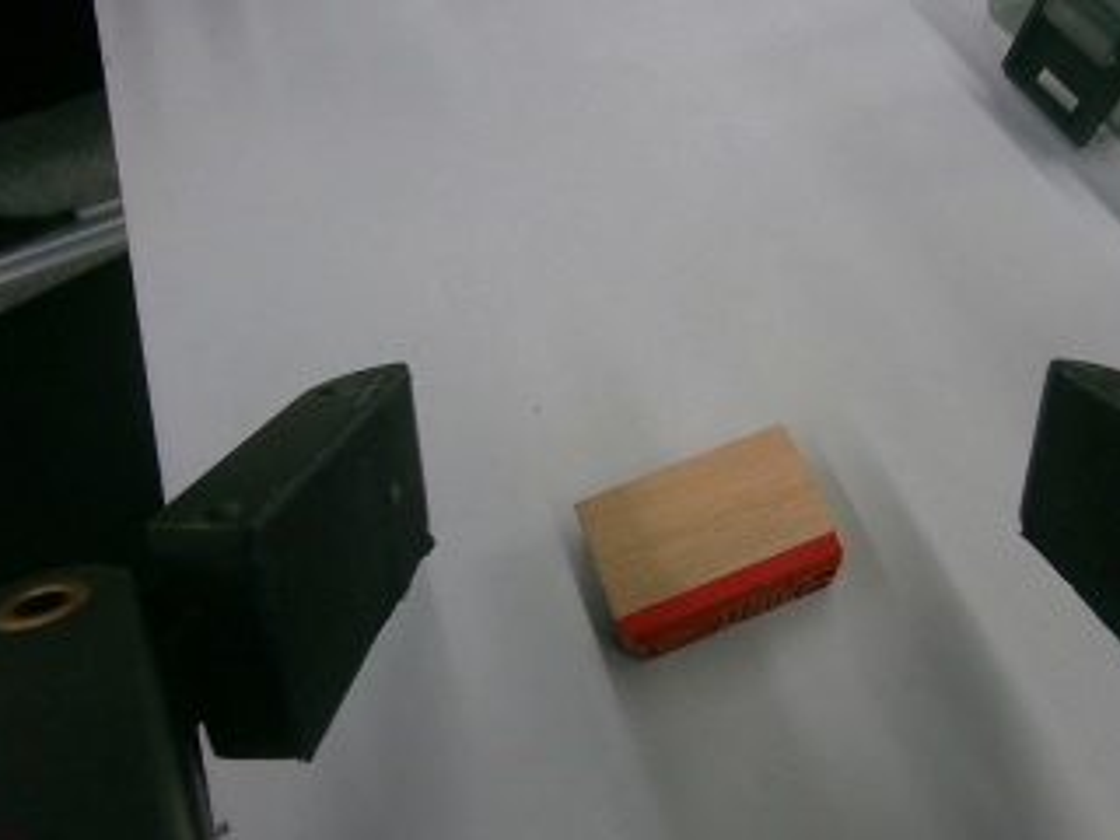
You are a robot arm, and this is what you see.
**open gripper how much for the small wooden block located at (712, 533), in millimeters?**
34

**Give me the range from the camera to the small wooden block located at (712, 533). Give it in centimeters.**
11.4

